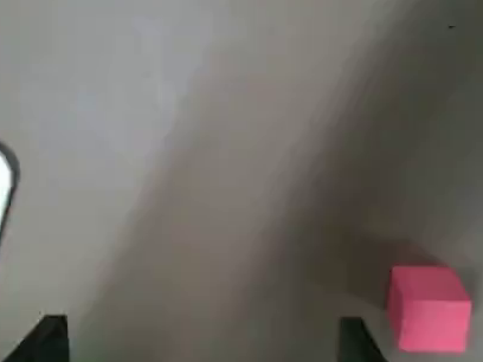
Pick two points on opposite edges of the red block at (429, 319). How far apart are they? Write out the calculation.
True size ≈ 8.2 cm
Edge pixels: (429, 266), (429, 351)
Size in the image = 351 - 266 = 85 px
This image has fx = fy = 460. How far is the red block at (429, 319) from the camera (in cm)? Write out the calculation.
Distance from the camera = focal length · true size / size in the image = 460 · 8.2 / 85 = 44.4 cm
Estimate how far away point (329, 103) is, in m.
0.421
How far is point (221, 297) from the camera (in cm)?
51.2
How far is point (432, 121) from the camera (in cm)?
41.3
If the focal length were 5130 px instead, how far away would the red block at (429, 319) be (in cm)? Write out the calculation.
Distance from the camera = focal length · true size / size in the image = 5130 · 8.2 / 85 = 494.9 cm
